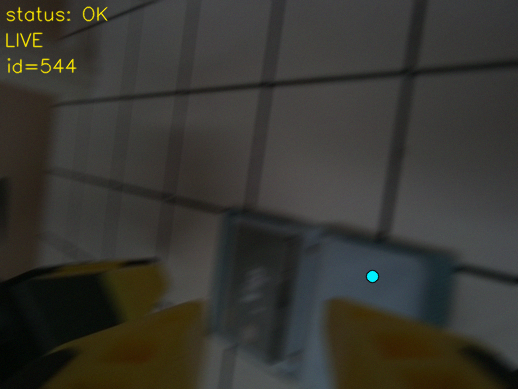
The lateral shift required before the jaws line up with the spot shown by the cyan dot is 6.0 cm right.
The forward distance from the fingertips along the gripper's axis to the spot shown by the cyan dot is 7.0 cm.
